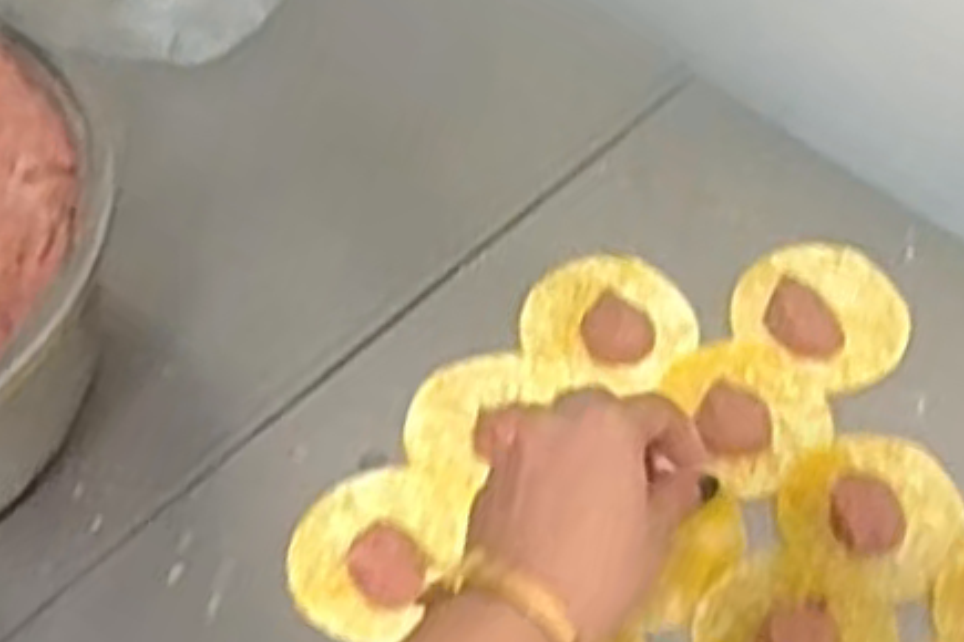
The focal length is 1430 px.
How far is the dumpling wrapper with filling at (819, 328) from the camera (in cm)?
68.6
